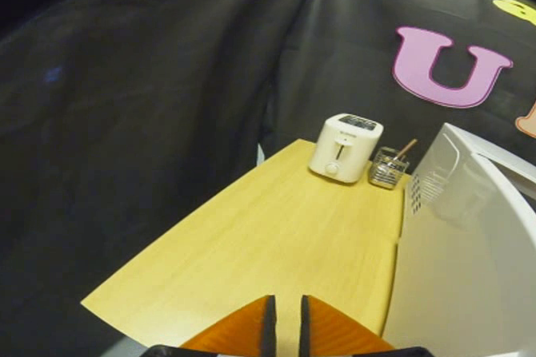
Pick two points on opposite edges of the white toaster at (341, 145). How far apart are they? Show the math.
True span ≈ 12.0 cm
Edge pixels: (319, 136), (369, 157)
Span in the image = √((369 − 319)² + (157 − 136)²) = 54 px
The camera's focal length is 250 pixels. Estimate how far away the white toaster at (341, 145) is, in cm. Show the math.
Depth = focal length × true span / span in the image = 250 × 12.0 / 54 = 55.6 cm
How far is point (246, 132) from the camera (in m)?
0.767
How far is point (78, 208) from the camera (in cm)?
35.4
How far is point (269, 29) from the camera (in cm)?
52.6
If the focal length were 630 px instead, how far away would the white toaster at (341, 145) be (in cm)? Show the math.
Depth = focal length × true span / span in the image = 630 × 12.0 / 54 = 140.0 cm
